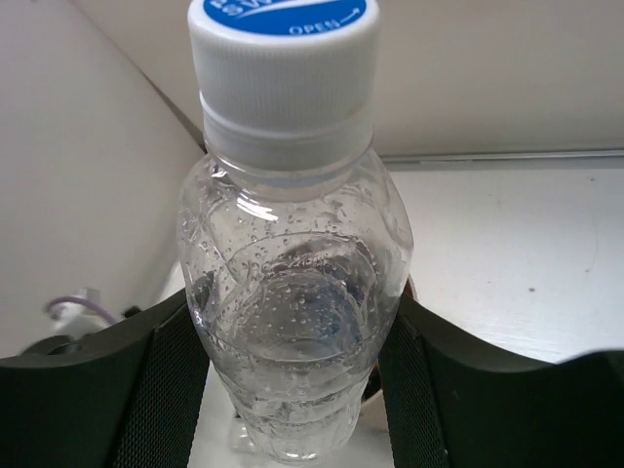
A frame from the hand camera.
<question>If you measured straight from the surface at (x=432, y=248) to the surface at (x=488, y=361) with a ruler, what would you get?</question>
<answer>Close to 58.7 cm.</answer>
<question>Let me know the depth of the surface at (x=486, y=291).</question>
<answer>Somewhere near 55.9 cm.</answer>
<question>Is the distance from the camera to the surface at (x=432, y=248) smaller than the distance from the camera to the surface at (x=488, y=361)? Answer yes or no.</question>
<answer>no</answer>
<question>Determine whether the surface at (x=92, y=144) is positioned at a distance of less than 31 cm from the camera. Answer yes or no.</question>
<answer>no</answer>
